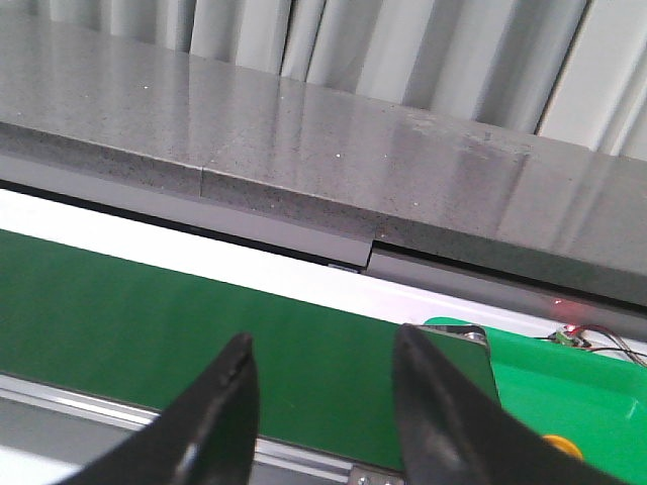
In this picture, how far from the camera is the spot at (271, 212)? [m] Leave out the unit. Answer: 0.609
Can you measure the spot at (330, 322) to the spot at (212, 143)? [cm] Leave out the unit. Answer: 34.9
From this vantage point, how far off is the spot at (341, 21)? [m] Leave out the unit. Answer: 1.044
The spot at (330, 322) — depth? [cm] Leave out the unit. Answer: 42.8
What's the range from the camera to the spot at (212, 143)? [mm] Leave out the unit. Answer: 672
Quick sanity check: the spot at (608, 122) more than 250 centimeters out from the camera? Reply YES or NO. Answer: NO
